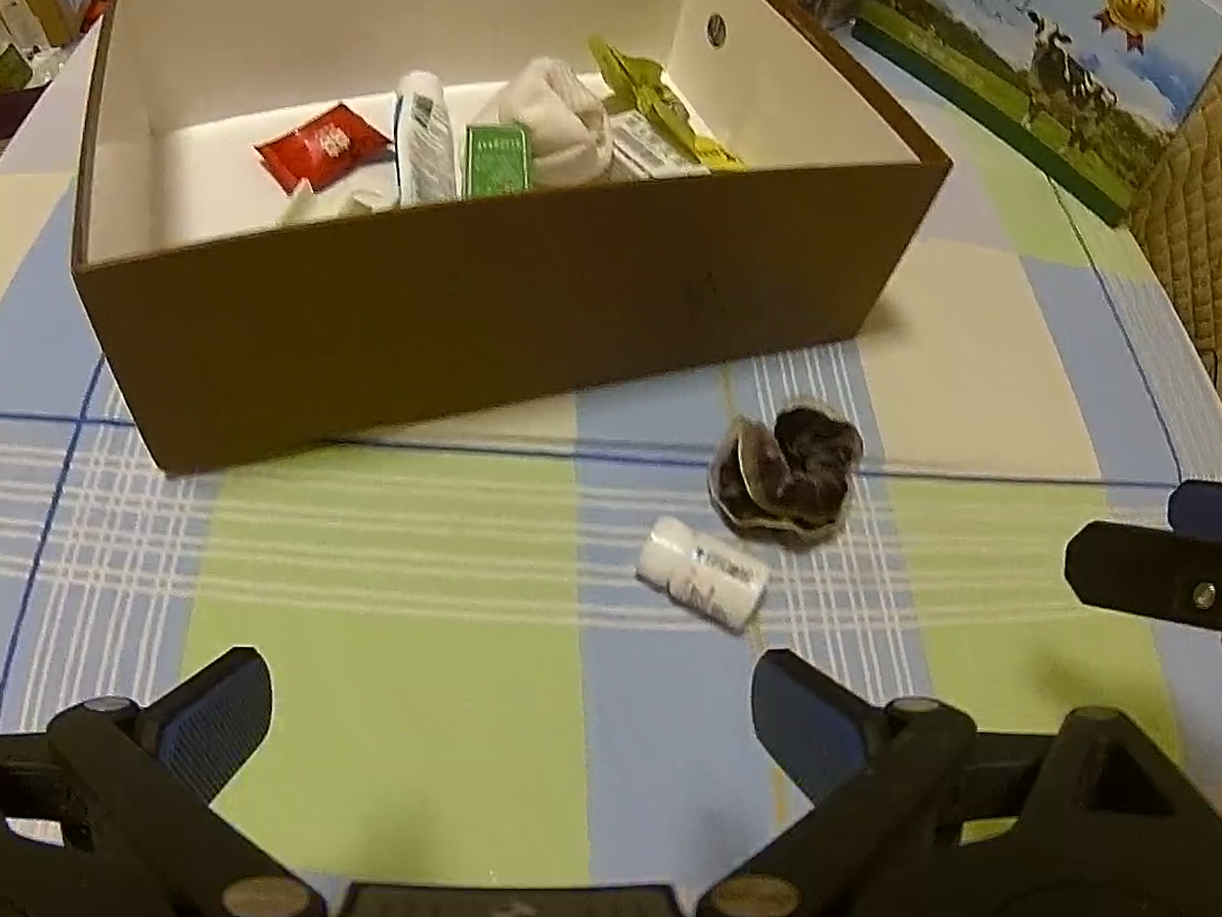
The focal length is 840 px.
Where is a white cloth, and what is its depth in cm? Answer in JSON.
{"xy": [544, 97], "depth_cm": 37.1}
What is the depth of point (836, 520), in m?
0.322
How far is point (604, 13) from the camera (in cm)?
45.9
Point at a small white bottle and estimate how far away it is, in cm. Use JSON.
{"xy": [705, 573], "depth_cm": 29.6}
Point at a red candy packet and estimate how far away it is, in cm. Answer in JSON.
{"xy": [332, 143], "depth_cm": 40.9}
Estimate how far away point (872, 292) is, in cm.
36.8
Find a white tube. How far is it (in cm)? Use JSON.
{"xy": [420, 118], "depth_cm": 41.4}
